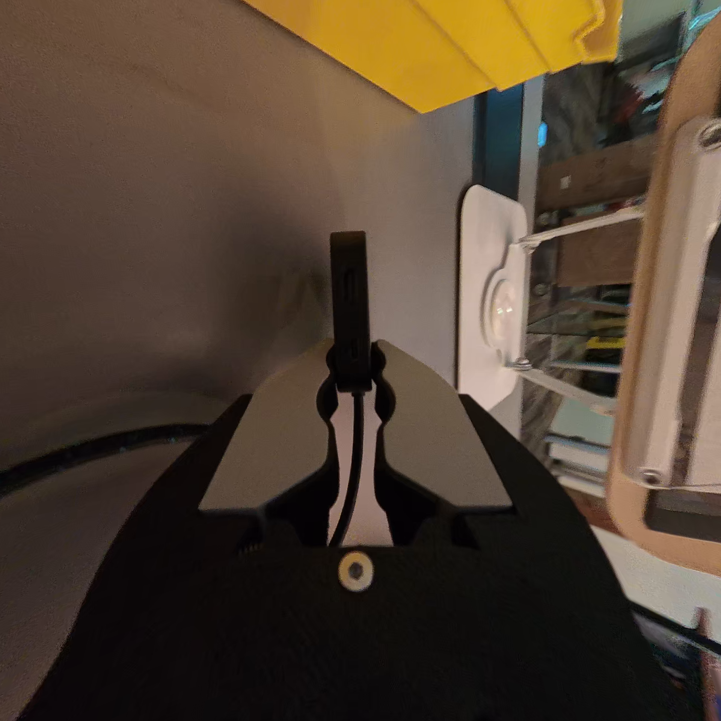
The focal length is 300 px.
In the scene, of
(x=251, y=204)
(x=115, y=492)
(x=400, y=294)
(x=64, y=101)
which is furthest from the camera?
(x=400, y=294)

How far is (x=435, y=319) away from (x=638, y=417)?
14.6cm

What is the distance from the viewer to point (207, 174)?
0.390 feet

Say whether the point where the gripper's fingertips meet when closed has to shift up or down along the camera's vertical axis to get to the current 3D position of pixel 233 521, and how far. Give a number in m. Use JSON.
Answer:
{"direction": "down", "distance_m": 0.040}

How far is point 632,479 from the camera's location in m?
0.201

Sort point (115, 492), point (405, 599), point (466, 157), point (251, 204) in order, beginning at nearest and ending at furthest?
point (405, 599) → point (115, 492) → point (251, 204) → point (466, 157)

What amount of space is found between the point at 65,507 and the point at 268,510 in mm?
89

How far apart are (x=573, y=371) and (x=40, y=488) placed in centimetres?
548.3

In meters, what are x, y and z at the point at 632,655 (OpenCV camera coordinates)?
(0.040, 0.043, 0.045)

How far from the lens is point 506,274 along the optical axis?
326 millimetres

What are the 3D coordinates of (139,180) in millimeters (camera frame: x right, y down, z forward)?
(-76, -62, 104)

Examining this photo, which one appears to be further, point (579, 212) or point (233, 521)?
point (579, 212)

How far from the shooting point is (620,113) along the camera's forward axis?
3.940 meters

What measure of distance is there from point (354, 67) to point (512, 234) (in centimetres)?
24.8

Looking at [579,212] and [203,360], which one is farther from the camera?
[579,212]

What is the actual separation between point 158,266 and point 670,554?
35.6 centimetres

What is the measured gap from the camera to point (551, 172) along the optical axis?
252.5 cm

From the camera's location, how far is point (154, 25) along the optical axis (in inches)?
4.01

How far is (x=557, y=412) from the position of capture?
13.043 ft

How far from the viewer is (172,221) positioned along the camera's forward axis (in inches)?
4.42

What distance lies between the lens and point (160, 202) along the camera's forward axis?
109mm

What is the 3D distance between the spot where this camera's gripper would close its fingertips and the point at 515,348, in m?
0.307

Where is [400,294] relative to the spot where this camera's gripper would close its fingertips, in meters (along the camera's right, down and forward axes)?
(0.030, -0.040, 0.070)

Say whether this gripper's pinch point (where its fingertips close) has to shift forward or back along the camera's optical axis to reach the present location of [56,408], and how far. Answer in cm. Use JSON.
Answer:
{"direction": "back", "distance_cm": 4.9}

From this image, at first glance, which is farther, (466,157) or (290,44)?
(466,157)

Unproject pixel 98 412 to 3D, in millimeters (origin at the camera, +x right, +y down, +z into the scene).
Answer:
(-90, 18, 104)

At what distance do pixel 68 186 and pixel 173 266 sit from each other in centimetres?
3.4
